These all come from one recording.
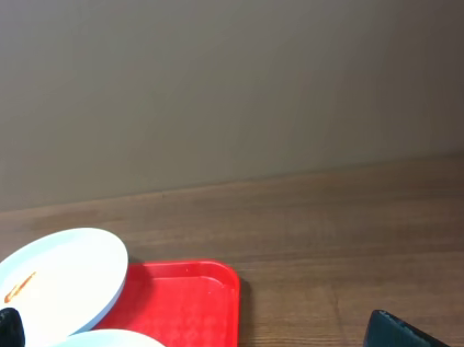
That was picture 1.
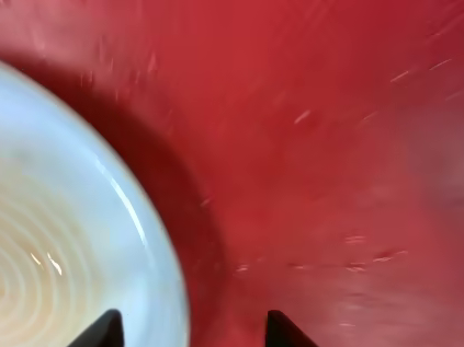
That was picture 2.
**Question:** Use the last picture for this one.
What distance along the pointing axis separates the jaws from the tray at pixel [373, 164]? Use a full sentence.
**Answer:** Ignoring sideways offset, the tray at pixel [373, 164] is ahead of the fingertips along the gripper's axis by 3.8 cm.

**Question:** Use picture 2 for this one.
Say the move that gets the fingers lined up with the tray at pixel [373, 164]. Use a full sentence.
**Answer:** In its own frame, the gripper should go toward the tray at pixel [373, 164] by 5.9 cm to the right and 3.2 cm up.

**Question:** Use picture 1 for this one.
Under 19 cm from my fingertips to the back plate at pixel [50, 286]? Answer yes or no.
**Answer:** No.

